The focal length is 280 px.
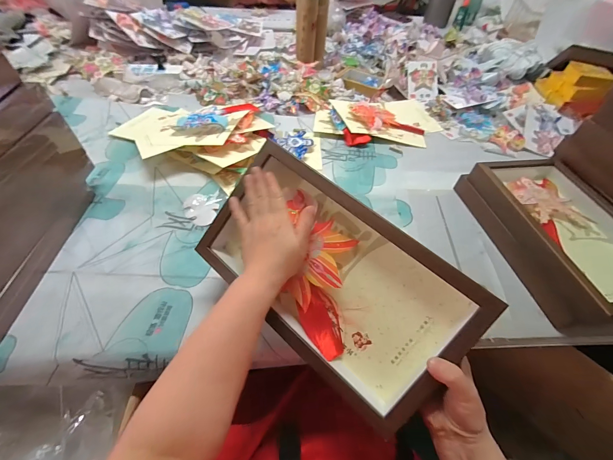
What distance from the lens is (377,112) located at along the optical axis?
0.845 meters

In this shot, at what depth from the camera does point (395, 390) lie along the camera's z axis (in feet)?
1.130

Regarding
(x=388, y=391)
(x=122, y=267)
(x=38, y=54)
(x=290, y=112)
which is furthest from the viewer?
(x=38, y=54)

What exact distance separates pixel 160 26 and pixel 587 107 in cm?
146.5

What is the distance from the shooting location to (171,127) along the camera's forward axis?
706mm

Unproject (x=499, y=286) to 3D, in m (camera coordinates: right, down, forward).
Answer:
(0.352, 0.103, 0.511)

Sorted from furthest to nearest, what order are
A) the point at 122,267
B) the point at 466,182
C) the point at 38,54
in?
the point at 38,54 > the point at 466,182 > the point at 122,267

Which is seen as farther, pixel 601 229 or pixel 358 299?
pixel 601 229

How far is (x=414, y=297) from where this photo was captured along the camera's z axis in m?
0.346

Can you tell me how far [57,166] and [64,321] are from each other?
10.92 inches

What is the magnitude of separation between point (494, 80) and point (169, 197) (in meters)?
1.172

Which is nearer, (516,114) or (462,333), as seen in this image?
(462,333)

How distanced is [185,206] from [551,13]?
186.2 cm

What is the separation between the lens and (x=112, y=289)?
0.484 metres

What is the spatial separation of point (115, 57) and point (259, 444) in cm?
128.4

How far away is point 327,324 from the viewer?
0.375 metres

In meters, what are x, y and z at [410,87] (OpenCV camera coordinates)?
(0.375, -0.512, 1.010)

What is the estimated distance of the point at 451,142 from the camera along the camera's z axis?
2.726ft

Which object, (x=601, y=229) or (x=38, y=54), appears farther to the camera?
(x=38, y=54)

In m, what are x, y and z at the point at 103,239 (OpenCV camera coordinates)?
(-0.396, 0.018, 0.549)

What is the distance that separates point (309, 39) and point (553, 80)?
866 millimetres

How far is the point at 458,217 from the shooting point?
623mm

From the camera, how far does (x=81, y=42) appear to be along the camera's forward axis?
3.688 feet
